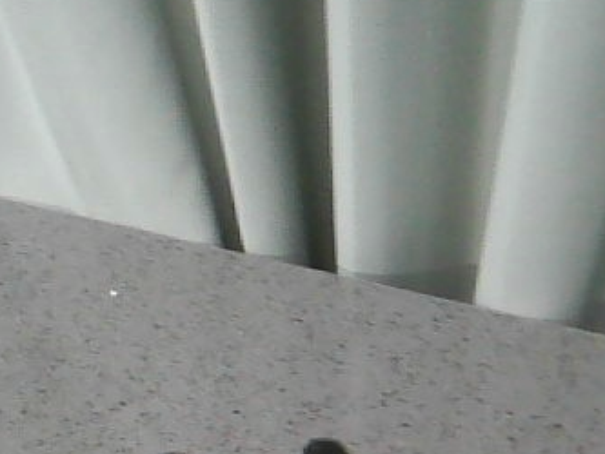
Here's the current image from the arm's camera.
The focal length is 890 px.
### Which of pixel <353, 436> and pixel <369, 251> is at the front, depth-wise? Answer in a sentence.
Between pixel <353, 436> and pixel <369, 251>, the one that comes first in depth is pixel <353, 436>.

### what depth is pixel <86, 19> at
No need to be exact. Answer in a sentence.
The estimated depth of pixel <86, 19> from the camera is 467 mm.

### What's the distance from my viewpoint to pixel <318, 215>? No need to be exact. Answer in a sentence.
Looking through the camera, pixel <318, 215> is about 549 mm away.

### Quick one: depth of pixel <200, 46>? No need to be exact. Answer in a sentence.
The camera is separated from pixel <200, 46> by 486 mm.

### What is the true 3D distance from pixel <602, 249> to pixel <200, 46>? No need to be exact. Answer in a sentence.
The vector from pixel <602, 249> to pixel <200, 46> has a length of 236 mm.

